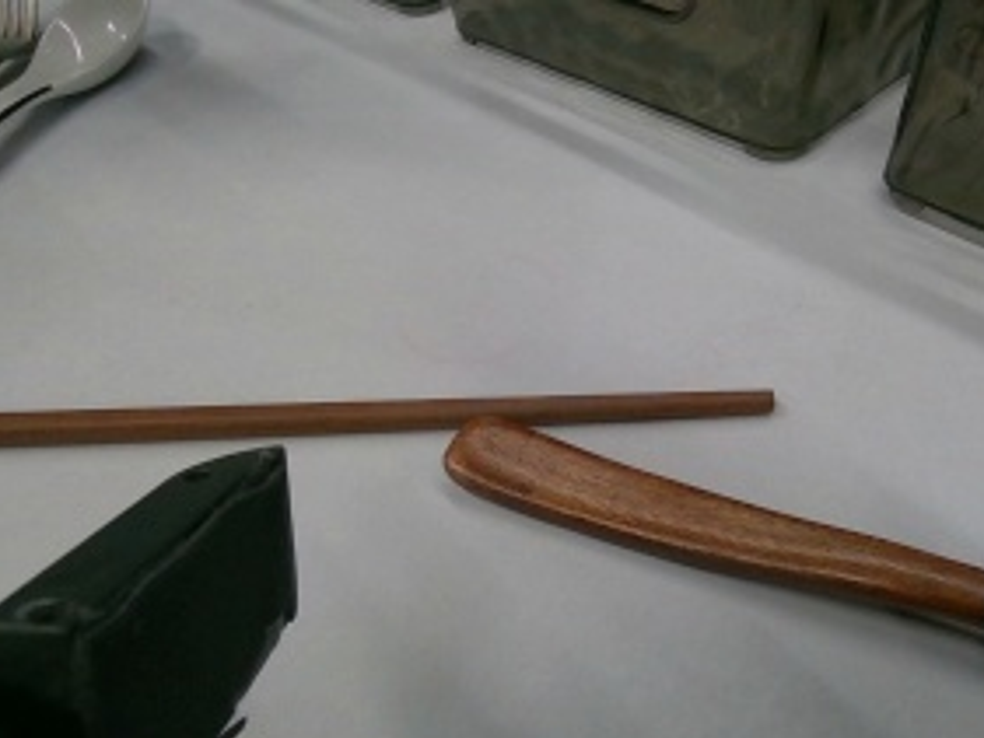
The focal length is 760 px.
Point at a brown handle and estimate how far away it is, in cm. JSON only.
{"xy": [523, 470], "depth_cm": 14.5}
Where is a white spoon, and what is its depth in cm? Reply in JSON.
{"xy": [96, 50], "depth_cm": 28.3}
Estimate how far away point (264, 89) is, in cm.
27.3
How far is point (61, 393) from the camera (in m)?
0.180
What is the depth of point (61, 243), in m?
0.222
